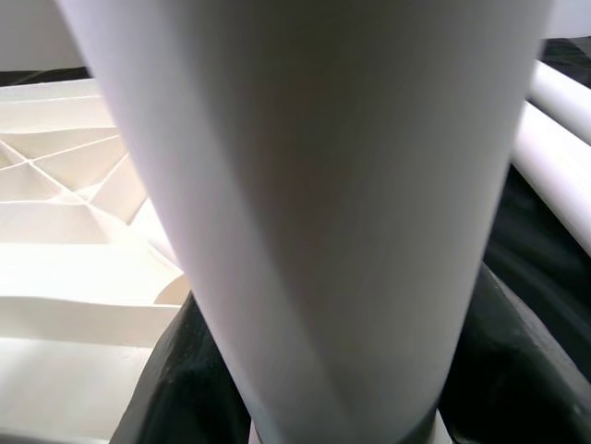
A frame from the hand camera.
Operator: Find the distance between the spot at 212,246 and the camera.
Robot: approx. 5.6 cm
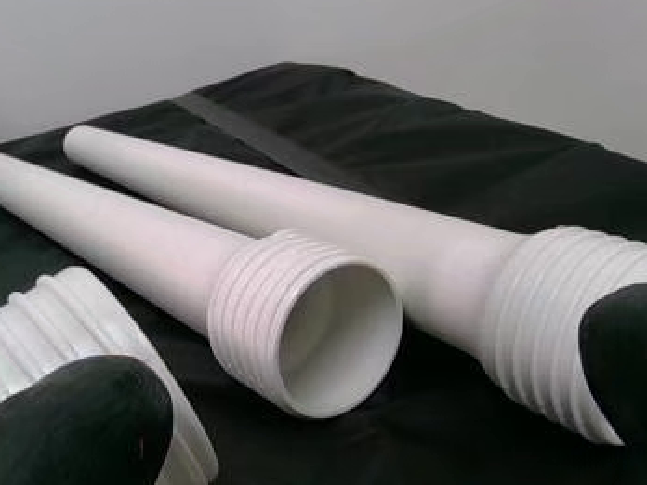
Operator: Find the distance between the spot at 363,222 and the camera.
Robot: approx. 24.9 cm
